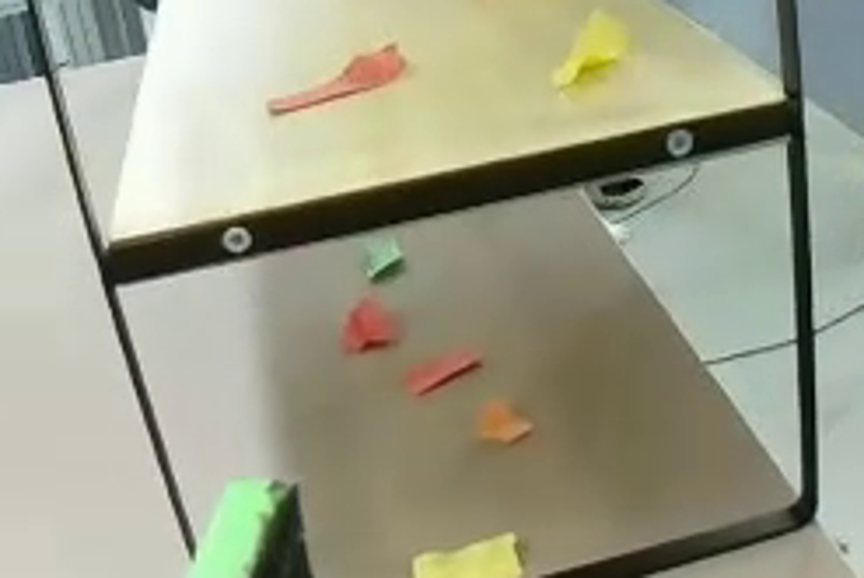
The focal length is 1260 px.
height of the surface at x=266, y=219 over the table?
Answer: ~0.159 m
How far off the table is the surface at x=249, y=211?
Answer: ~0.162 m
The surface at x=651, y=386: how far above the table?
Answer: ~0.000 m
